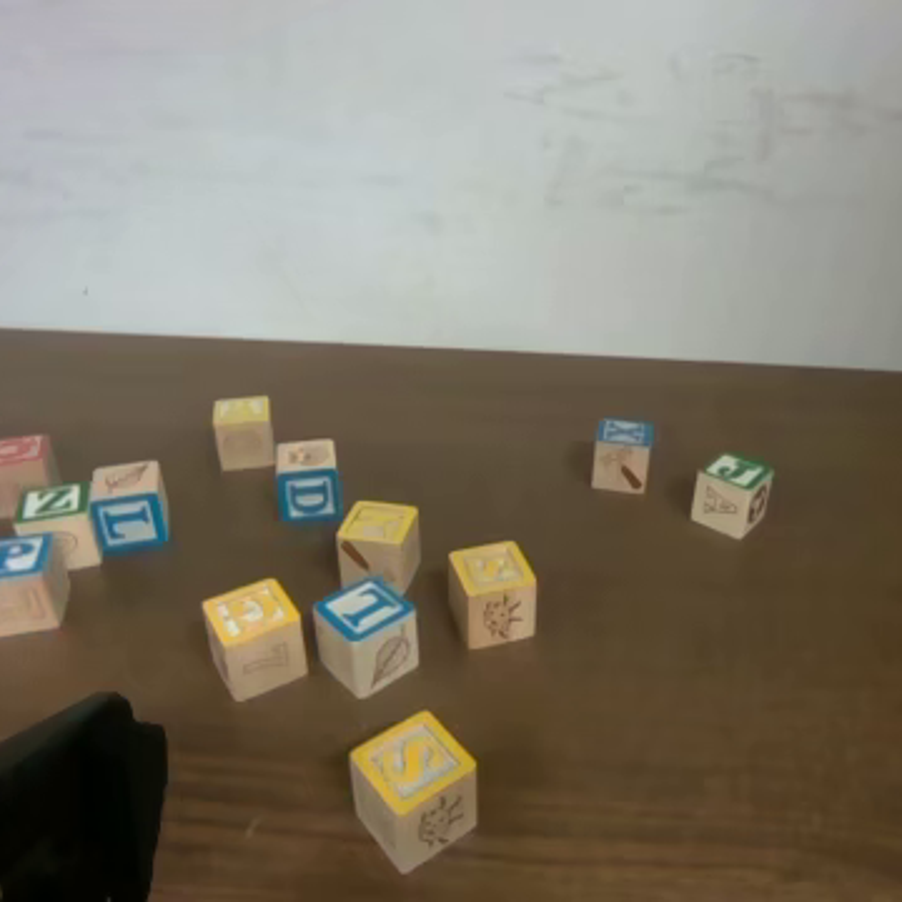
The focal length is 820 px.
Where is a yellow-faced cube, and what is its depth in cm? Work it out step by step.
Position in the image: (412, 767)
Endpoints: (379, 735), (452, 839)
Size in the image = sqrt((452 - 379)^2 + (839 - 735)^2) = 127 px
Physical size: about 4.2 cm
Distance from the camera = focal length * physical size / size in the image = 820 * 4.2 / 127 = 27.1 cm
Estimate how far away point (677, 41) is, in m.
0.53
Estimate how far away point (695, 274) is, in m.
0.60
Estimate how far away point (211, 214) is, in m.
0.59
